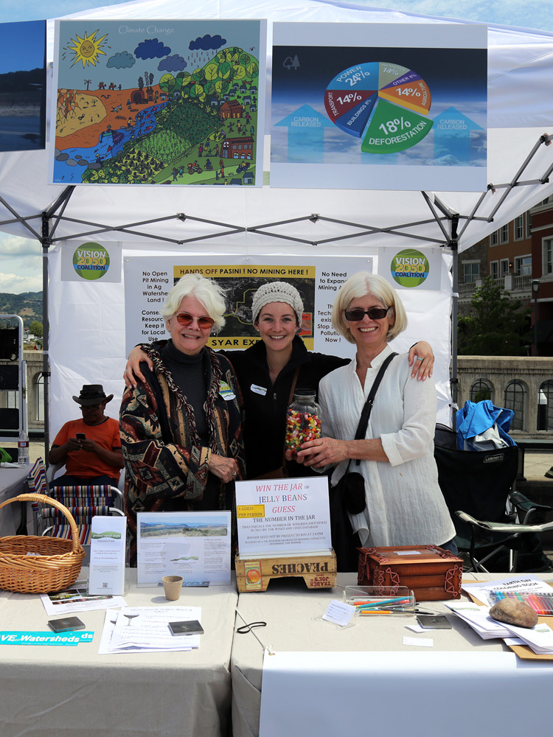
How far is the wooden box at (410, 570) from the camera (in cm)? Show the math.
Endpoints: (357, 573), (462, 573)
True size: about 29.3 cm
Size in the image = 462 - 357 = 105 px
Focal length: about 650 px
Distance from the camera = focal length * true size / size in the image = 650 * 29.3 / 105 = 181.4 cm
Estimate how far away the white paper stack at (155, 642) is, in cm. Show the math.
Endpoints: (101, 639), (200, 635)
True size: about 24.1 cm
Size in the image = sqrt((200 - 101)^2 + (639 - 635)^2) = 99 px
Distance from the camera = focal length * true size / size in the image = 650 * 24.1 / 99 = 158.2 cm
